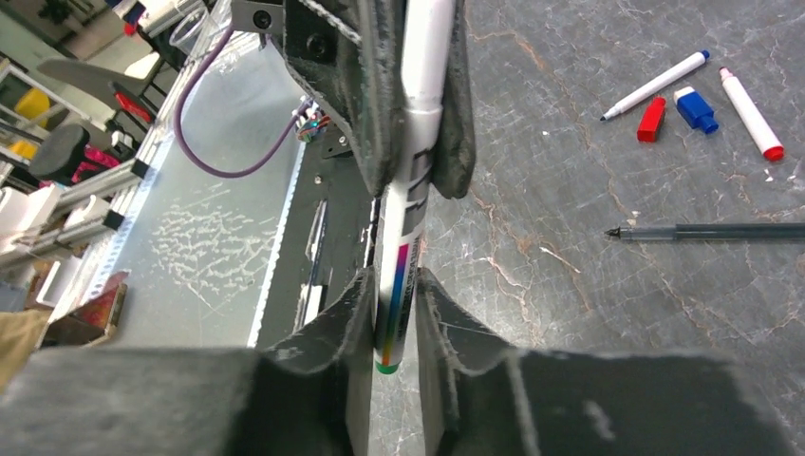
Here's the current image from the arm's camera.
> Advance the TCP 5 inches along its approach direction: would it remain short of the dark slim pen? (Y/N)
N
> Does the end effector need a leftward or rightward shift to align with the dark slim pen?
right
